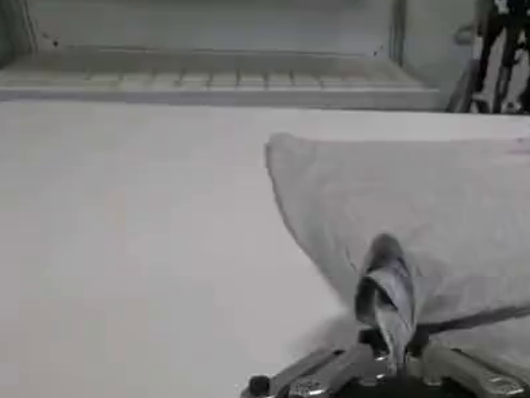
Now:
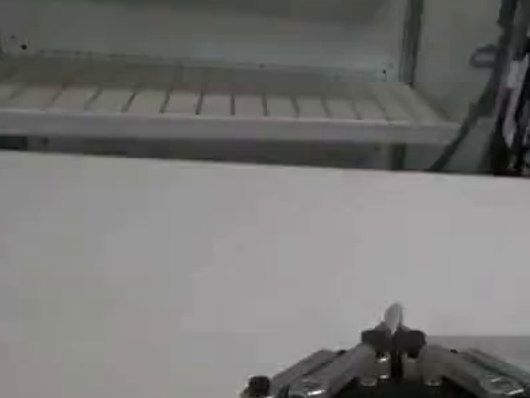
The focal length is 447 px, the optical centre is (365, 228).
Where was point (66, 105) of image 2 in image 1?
[96, 85]
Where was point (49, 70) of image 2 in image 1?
[78, 61]
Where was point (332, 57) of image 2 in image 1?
[327, 41]
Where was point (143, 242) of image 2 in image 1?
[169, 148]
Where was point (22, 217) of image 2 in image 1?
[78, 135]
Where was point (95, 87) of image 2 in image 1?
[118, 72]
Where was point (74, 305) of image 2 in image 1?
[123, 177]
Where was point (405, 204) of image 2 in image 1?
[375, 128]
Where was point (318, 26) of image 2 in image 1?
[314, 13]
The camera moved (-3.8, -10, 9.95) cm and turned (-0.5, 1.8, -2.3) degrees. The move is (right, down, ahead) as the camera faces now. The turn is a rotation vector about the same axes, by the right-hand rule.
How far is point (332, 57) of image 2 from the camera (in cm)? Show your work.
In image 1: (327, 41)
Lens distortion: small
With the camera's turn undone = (327, 41) rotated by (0.5, -1.8, 2.3) degrees = (320, 34)
Parallax in y = 34 - 57 = -23 px
Pixels from centre = 34 - 228 = -194 px
Depth = (focal length * move down - pixels from centre * move ahead) / parallax = (447 * (-10) - (-194) * 9.95) / (-23) = (-4470 - (-1930.3)) / (-23) = -2539.7 / (-23) = 110.4 cm
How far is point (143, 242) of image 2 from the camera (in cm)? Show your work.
In image 1: (169, 148)
Lens distortion: small
With the camera's turn undone = (169, 148) rotated by (0.5, -1.8, 2.3) degrees = (155, 135)
Parallax in y = 135 - 242 = -107 px
Pixels from centre = 135 - 228 = -93 px
Depth = (focal length * move down - pixels from centre * move ahead) / parallax = (447 * (-10) - (-93) * 9.95) / (-107) = (-4470 - (-925.35)) / (-107) = -3544.65 / (-107) = 33.1 cm
